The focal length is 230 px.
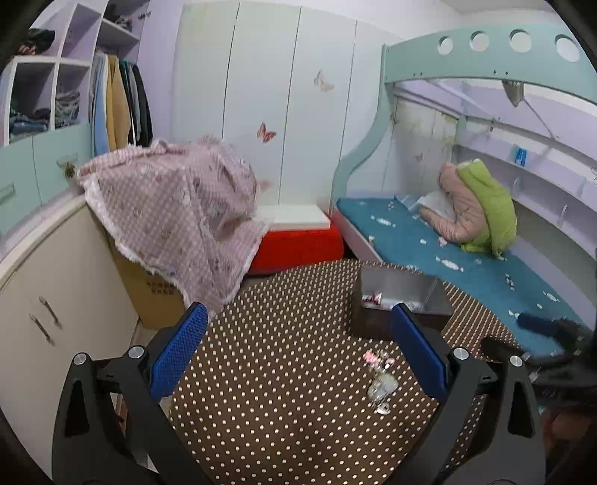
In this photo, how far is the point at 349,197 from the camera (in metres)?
1.645

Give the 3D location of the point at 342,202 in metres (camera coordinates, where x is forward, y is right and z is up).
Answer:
(1.569, 0.306, 0.270)

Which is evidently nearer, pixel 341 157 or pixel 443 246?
pixel 443 246

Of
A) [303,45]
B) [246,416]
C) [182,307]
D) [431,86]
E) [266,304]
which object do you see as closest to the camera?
[246,416]

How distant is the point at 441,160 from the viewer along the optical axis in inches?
64.37

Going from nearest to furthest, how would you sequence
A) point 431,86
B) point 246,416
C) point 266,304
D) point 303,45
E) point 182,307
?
point 246,416, point 266,304, point 182,307, point 303,45, point 431,86

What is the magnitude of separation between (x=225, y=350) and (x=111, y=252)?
2.788 feet

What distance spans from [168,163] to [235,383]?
696 mm

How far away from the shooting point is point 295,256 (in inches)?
54.30

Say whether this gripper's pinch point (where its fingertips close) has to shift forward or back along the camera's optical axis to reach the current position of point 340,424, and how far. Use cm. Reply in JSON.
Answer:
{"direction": "forward", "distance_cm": 5.7}

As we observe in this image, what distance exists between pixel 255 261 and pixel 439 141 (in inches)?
69.00

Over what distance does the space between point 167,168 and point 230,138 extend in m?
0.766

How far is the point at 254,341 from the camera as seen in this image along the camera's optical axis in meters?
0.285

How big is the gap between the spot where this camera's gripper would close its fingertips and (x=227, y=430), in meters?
0.185

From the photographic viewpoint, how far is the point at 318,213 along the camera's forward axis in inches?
57.79

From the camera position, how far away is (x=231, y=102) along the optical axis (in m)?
1.164

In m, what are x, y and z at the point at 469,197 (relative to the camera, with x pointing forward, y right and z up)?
(1.072, 1.022, 0.260)

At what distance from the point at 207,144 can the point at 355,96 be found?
1002 mm

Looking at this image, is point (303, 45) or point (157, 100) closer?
point (157, 100)

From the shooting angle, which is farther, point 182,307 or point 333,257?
point 333,257

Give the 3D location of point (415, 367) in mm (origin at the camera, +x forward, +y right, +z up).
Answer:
(75, 48, -52)

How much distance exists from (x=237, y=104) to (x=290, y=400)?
1.444 metres

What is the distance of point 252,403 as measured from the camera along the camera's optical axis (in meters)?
0.205

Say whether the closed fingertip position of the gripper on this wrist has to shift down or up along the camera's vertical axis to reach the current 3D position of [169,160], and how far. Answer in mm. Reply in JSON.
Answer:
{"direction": "up", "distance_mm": 322}

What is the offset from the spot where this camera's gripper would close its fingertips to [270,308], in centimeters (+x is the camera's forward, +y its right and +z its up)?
(21.2, -4.3, -7.0)

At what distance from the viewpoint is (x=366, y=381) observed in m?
0.238

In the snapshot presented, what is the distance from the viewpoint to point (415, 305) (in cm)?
35.8
